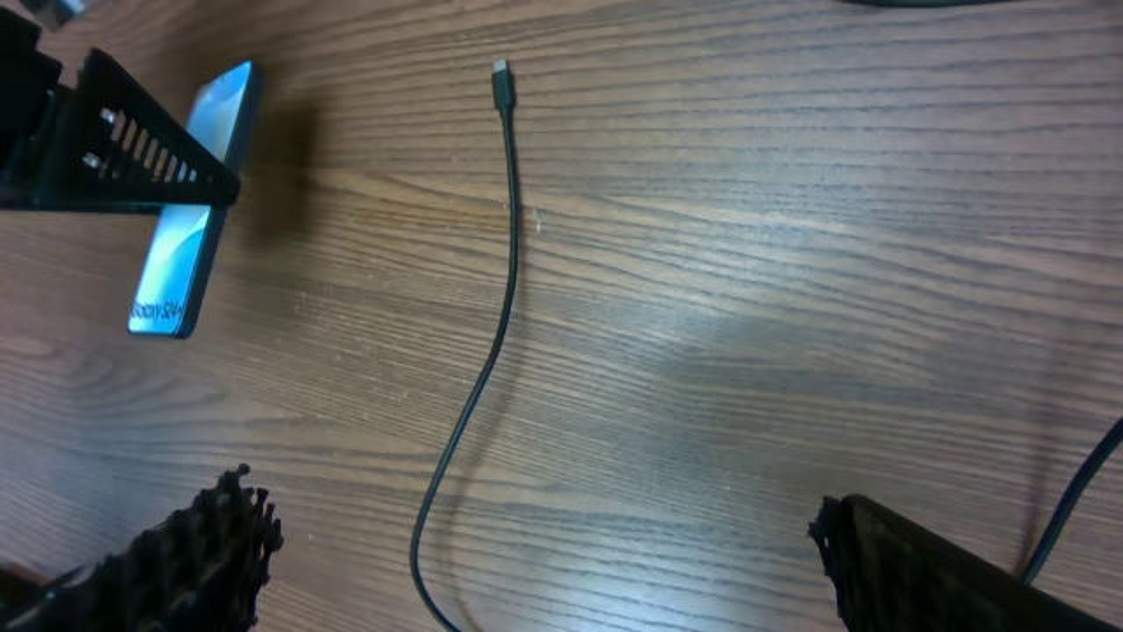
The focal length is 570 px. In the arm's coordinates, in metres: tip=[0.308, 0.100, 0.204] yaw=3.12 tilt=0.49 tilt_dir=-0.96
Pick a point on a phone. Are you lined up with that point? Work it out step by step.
Phone: pixel (220, 122)
Where the gripper would land: (681, 366)
Gap right in the image ≈ -0.242 m
Gap up in the image ≈ 0.130 m
Image right, in the arm's axes = (cos(yaw), sin(yaw)) = (cos(3.12), sin(3.12)) = (-1.000, 0.022)
Image up, in the arm's axes = (-sin(yaw), cos(yaw)) = (-0.022, -1.000)
Move = gap right × image right + gap up × image up = -0.242 × (-1.000, 0.022) + 0.130 × (-0.022, -1.000) = (0.239, -0.135) m
Goal = tip + move = (0.308, 0.100) + (0.239, -0.135) = (0.547, -0.035) m
Distance to move = √(0.239² + (-0.135)²) = 0.274 m
Lined up (within 0.02 m)? 0.274 ≥ 0.02, so no
